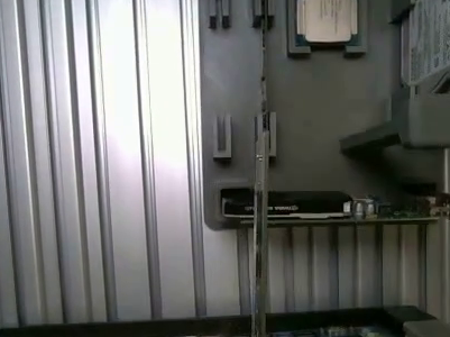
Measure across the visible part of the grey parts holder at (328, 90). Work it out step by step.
Actual size ≈ 16.4 cm
Edge pixels: (200, 98), (395, 93)
Apparent size = √((395 − 200)² + (98 − 93)²) = 195 px
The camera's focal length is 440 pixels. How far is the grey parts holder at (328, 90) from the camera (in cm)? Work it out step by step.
Depth = focal length × actual size / apparent size = 440 × 16.4 / 195 = 37.0 cm
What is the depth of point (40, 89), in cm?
37.0
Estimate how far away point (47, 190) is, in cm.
37.6
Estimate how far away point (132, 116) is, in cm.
37.4
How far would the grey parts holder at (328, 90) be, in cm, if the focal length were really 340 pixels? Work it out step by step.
Depth = focal length × actual size / apparent size = 340 × 16.4 / 195 = 28.6 cm
